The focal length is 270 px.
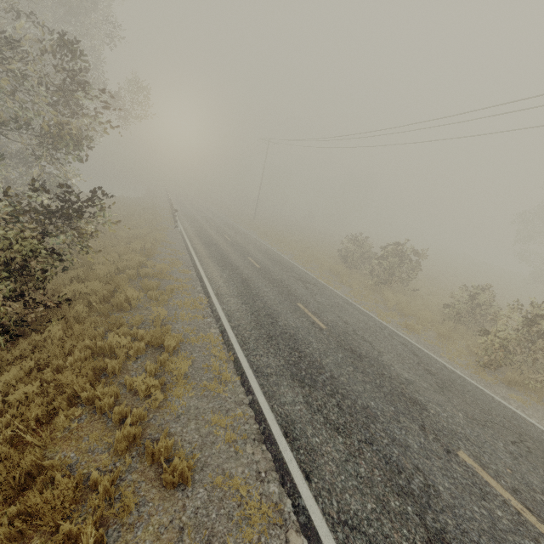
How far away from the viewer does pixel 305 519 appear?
412 cm

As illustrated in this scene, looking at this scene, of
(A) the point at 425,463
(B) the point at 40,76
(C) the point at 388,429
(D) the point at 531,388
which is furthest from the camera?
(D) the point at 531,388

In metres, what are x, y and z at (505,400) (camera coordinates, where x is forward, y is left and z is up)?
(8.40, -7.20, -3.98)

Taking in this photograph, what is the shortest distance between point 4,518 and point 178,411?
265 cm

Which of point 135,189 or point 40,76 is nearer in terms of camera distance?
point 40,76

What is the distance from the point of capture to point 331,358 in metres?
8.31

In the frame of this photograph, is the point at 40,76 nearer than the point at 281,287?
Yes

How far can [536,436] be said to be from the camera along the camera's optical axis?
682 cm

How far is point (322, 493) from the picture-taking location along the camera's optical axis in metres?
4.47

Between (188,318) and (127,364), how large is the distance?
9.19 feet

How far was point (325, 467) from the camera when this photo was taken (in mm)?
4898

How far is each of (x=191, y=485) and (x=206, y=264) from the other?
11.9m

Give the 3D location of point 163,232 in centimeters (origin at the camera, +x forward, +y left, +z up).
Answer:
(2230, 888, 324)

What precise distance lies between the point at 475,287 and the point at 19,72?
1987 centimetres

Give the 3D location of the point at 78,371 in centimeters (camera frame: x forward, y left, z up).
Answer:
(569, 404, -209)

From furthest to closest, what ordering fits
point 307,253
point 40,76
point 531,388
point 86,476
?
point 307,253 > point 531,388 > point 40,76 > point 86,476

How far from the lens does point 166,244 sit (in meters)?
18.8

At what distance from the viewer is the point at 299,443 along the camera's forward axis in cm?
530

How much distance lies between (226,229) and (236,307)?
18.7 meters

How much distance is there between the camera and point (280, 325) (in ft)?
32.0

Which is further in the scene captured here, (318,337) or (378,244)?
(378,244)

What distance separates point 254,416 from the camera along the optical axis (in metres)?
5.91
